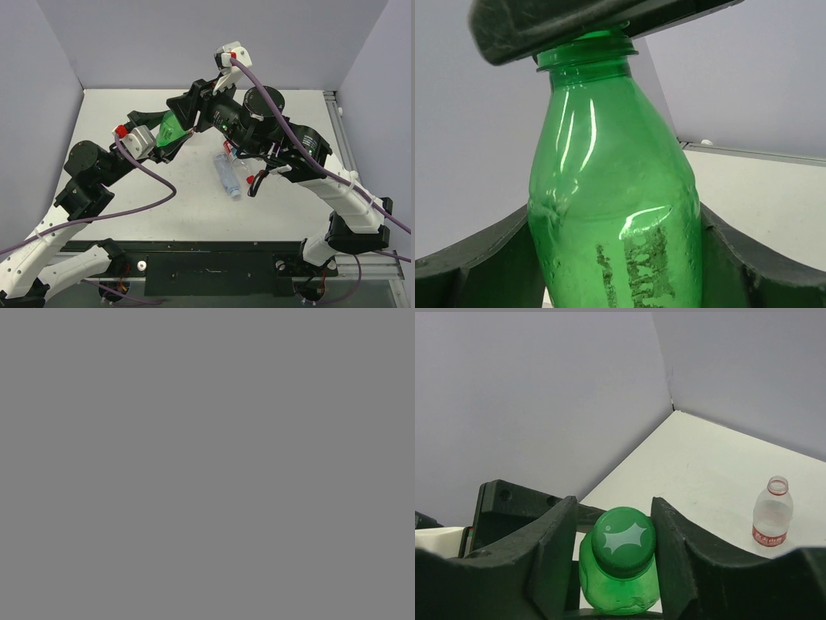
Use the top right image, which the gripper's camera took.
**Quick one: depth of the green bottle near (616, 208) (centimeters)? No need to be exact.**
9 centimeters

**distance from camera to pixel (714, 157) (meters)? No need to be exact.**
0.92 meters

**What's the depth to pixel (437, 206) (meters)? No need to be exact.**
0.61 meters

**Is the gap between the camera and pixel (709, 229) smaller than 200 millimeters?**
yep

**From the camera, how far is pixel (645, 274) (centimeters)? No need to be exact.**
9 centimeters

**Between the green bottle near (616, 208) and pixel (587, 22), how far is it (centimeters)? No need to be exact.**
5 centimeters

